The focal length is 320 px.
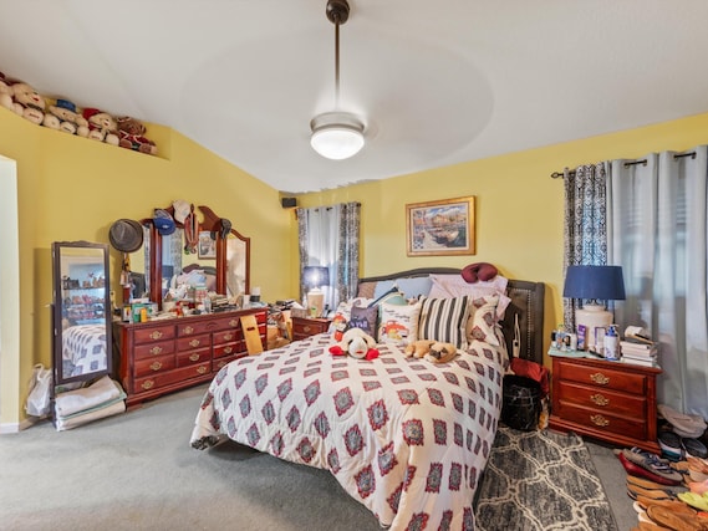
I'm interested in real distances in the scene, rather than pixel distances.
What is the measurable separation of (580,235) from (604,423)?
57.3 inches

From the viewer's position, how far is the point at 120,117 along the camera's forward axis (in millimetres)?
3124

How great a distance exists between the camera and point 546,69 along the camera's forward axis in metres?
2.11

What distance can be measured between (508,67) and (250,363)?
2.60 metres

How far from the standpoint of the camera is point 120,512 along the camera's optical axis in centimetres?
165

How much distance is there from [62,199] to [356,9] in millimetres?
2845

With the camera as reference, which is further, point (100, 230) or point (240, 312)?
point (240, 312)

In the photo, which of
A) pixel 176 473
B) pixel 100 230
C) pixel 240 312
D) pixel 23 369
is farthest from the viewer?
pixel 240 312

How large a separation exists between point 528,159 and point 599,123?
1.87 feet

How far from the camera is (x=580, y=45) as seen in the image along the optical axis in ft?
6.25

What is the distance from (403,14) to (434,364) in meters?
2.08

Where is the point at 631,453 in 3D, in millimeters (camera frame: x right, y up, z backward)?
(1817, -1237, -2201)

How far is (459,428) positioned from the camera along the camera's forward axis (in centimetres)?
164

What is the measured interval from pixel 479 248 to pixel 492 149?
0.96 meters

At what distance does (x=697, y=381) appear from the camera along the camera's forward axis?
242 cm

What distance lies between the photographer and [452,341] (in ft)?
8.52

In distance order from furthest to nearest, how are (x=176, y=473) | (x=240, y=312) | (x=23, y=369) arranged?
(x=240, y=312)
(x=23, y=369)
(x=176, y=473)

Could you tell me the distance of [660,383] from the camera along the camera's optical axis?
8.40 ft

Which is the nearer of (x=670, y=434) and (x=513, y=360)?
(x=670, y=434)

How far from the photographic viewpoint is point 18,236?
234cm

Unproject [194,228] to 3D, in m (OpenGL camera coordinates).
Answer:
(-1.84, 0.43, -3.58)

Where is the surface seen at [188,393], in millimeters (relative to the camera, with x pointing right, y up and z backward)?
(-1688, -1301, -3158)
